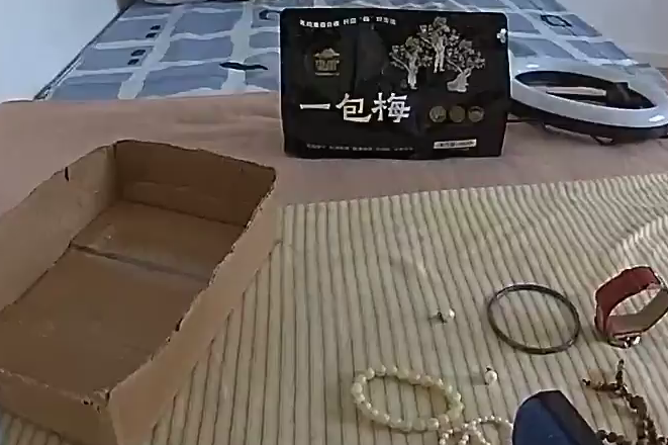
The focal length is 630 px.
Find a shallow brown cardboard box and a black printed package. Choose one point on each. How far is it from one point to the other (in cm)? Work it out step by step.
Shallow brown cardboard box: at (81, 308), depth ≈ 44.7 cm
Black printed package: at (406, 85), depth ≈ 60.9 cm
Offset across the image ≈ 34.7 cm
Depth offset = 60.9 − 44.7 = 16.2 cm
Distance = √(offset across the image² + depth offset²) = √(34.7² + 16.2²) = 38.3 cm
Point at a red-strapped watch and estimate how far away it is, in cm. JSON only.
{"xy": [619, 327], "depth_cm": 38.7}
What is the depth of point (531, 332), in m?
0.404
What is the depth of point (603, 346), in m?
0.384
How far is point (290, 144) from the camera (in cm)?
64.7
